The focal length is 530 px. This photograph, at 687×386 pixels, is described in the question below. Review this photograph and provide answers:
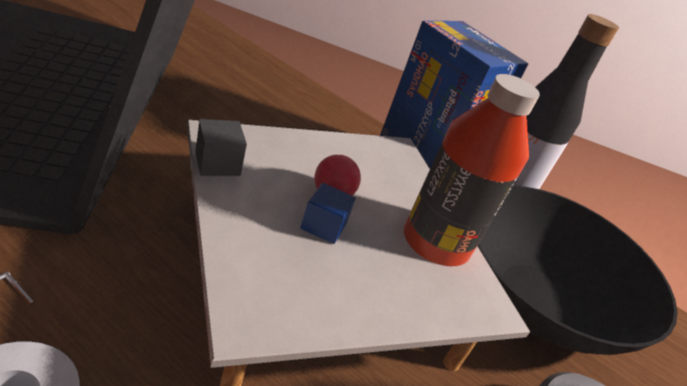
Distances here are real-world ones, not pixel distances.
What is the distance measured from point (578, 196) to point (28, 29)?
6.367 ft

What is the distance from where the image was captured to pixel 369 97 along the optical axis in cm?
223.0

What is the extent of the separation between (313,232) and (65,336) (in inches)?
6.92

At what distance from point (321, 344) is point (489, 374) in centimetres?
17.8

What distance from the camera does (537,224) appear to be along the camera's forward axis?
0.56m

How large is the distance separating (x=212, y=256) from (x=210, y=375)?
0.08 metres

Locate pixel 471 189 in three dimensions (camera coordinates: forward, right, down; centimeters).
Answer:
(35.6, 8.6, -0.2)

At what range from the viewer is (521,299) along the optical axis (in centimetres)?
41.0

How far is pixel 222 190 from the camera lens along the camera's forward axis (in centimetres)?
39.7

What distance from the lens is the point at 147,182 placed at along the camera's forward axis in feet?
1.61

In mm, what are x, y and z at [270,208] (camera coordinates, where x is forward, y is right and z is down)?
(397, -54, 11)

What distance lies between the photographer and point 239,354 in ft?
0.97

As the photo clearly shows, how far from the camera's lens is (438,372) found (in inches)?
16.19

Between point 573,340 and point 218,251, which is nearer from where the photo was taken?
point 218,251

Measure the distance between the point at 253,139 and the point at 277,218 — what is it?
10.1 cm

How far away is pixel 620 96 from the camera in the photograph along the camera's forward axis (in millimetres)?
2371

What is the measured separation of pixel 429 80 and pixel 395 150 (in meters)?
0.08

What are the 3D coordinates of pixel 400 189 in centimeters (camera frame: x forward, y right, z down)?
(46.1, 5.0, -0.3)

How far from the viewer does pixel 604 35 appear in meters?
0.47
